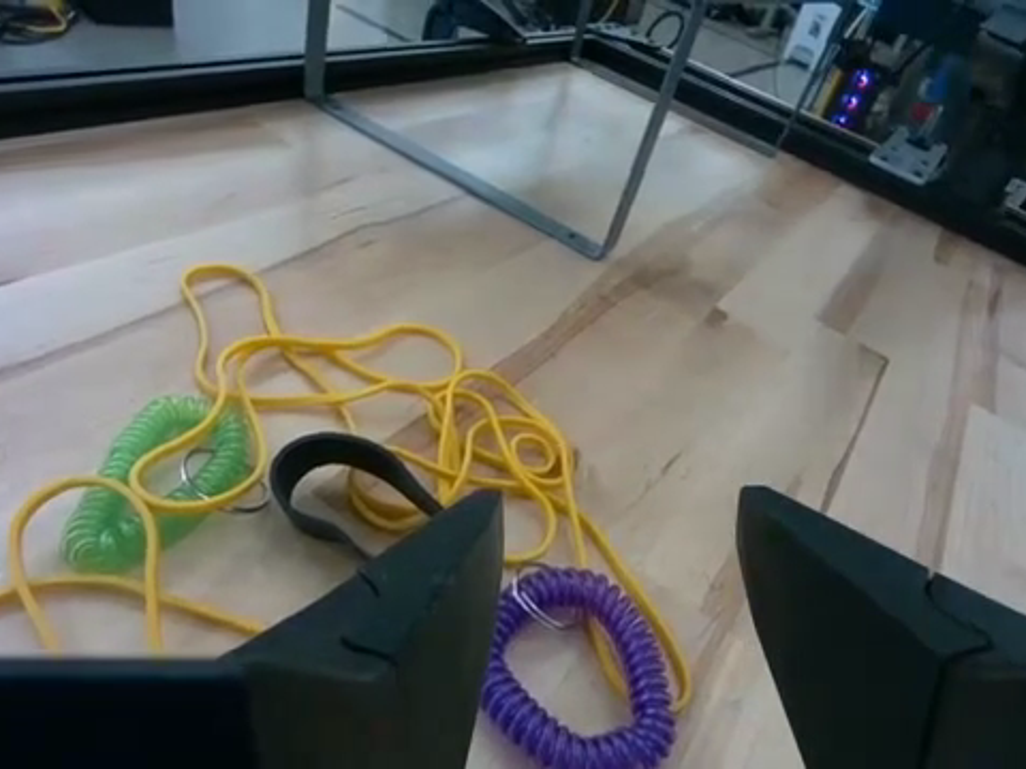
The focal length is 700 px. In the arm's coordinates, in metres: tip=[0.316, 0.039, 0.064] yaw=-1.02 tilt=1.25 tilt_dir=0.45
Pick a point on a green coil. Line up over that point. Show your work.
Green coil: pixel (103, 532)
Where the gripper would land: (518, 717)
Gap right in the image ≈ -0.101 m
Gap up in the image ≈ 0.032 m
Image right, in the arm's axes = (cos(yaw), sin(yaw)) = (cos(-1.02), sin(-1.02)) = (0.523, -0.852)
Image up, in the arm's axes = (-sin(yaw), cos(yaw)) = (0.852, 0.523)
Move = gap right * image right + gap up * image up = -0.101 * (0.523, -0.852) + 0.032 * (0.852, 0.523) = (-0.026, 0.103) m
Target = tip + move = (0.316, 0.039) + (-0.026, 0.103) = (0.290, 0.142) m
Distance to move = sqrt((-0.026)^2 + 0.103^2) = 0.106 m
Lined up before the move (within 0.02 m)? 0.106 >= 0.02, so no
